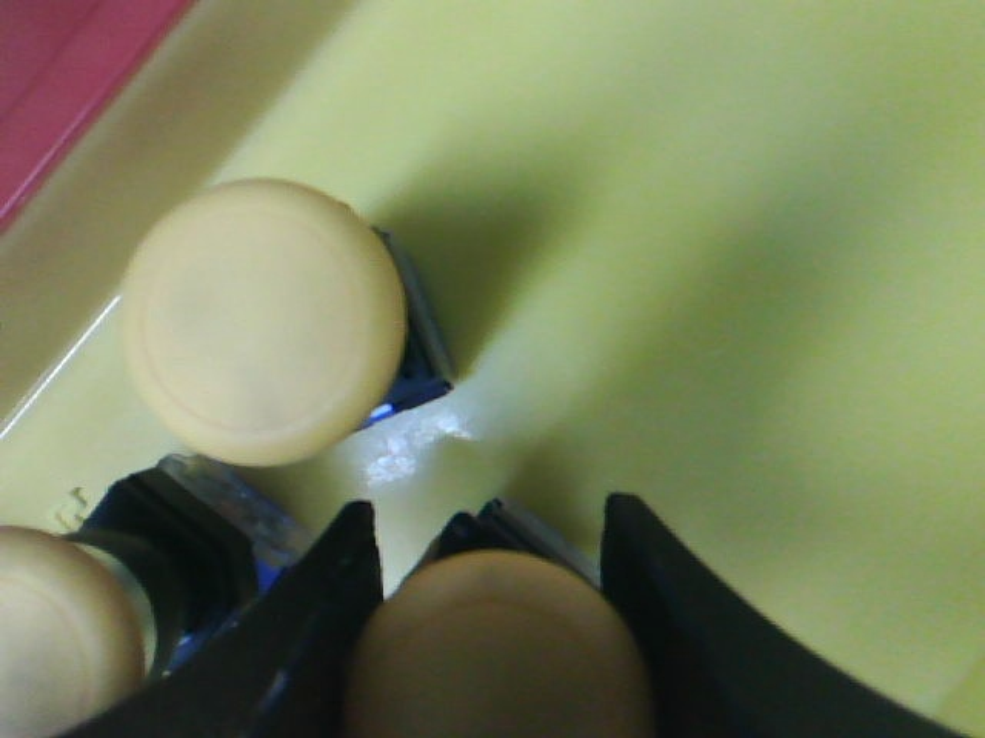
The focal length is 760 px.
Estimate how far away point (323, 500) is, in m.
0.176
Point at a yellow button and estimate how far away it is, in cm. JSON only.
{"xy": [265, 314], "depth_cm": 9.9}
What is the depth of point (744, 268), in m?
0.171
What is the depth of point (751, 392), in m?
0.170
